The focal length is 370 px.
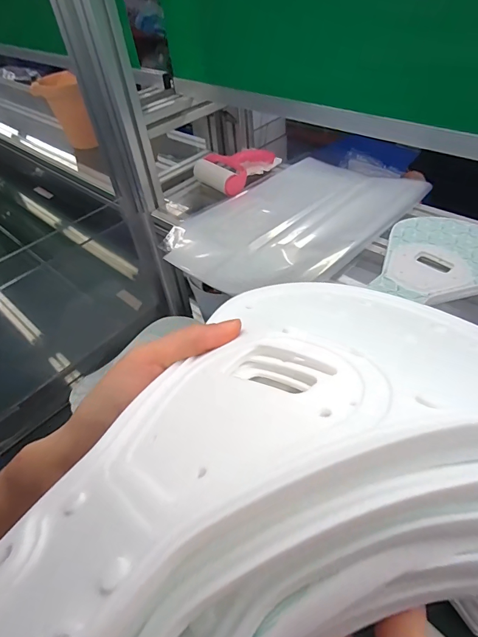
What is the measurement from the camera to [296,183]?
0.695 metres

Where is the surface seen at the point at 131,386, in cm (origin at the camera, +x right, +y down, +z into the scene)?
(-5.3, 3.3, 18.2)

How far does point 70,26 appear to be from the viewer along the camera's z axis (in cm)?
52.9

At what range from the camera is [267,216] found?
0.631 metres

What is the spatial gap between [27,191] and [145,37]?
179.3 cm

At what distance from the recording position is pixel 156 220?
28.42 inches

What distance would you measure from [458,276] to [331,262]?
6.55 inches

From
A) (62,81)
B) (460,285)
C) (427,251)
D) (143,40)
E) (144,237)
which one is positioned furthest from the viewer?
(143,40)

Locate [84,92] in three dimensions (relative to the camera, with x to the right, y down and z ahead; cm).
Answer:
(-25.4, -37.2, 61.4)

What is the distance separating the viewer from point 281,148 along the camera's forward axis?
1114mm

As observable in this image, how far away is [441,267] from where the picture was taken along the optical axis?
0.511m

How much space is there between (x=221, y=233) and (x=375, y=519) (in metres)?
0.566

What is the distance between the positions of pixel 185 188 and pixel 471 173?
33.57 inches

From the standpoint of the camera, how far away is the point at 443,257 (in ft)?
1.727

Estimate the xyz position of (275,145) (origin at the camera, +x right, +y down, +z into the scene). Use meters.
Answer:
(0.107, -0.512, 1.101)

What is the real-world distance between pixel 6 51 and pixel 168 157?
0.691 meters

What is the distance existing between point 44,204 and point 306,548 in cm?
292.3

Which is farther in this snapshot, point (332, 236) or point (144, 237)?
point (144, 237)

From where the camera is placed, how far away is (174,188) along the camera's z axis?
29.62 inches

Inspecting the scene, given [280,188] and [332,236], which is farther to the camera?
[280,188]

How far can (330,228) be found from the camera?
599 millimetres

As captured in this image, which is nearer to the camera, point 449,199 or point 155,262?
point 155,262

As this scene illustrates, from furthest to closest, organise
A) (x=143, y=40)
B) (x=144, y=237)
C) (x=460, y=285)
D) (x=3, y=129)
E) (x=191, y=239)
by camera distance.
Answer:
(x=3, y=129) > (x=143, y=40) > (x=144, y=237) > (x=191, y=239) > (x=460, y=285)
